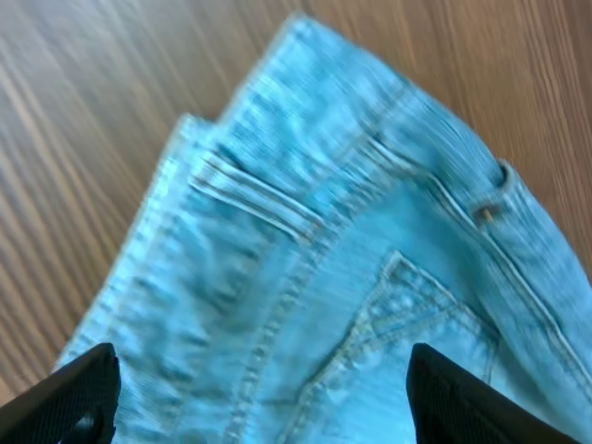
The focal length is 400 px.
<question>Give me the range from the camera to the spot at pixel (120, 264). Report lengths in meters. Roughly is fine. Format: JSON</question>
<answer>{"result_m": 0.17}</answer>
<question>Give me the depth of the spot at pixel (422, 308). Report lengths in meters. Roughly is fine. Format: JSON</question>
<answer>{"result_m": 0.22}</answer>
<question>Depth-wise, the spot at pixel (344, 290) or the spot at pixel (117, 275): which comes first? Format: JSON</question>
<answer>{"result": "spot at pixel (117, 275)"}</answer>
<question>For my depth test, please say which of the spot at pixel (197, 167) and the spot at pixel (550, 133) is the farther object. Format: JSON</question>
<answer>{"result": "spot at pixel (550, 133)"}</answer>
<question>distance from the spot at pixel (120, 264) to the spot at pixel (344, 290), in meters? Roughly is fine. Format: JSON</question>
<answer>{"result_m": 0.11}</answer>
